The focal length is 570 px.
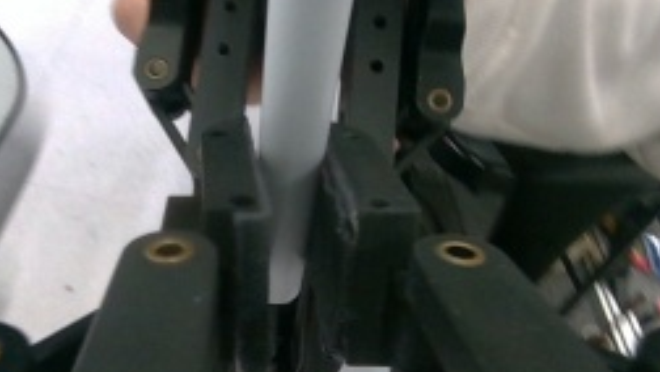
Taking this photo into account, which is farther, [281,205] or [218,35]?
[218,35]

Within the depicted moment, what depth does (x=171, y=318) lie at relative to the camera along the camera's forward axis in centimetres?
6.2

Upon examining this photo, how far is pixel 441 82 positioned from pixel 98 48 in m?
0.254

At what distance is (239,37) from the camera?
14.2 centimetres

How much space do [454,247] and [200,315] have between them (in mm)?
38

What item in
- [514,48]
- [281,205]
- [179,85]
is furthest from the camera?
[514,48]

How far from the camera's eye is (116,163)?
0.900ft

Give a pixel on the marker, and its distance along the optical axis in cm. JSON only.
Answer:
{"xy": [305, 79], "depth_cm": 8.8}

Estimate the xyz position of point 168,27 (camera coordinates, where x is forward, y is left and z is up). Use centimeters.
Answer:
(13.6, 3.9, 3.8)

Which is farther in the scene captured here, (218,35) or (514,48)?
(514,48)

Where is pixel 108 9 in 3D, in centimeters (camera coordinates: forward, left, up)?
(36.0, 14.4, 11.5)

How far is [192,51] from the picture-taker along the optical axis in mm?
143

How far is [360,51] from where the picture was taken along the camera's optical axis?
14.3 cm

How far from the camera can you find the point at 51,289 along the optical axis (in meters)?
0.216

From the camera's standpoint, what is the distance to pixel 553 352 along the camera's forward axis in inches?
2.40

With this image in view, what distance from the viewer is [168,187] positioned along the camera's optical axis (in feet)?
0.910

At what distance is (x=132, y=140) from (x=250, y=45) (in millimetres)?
168
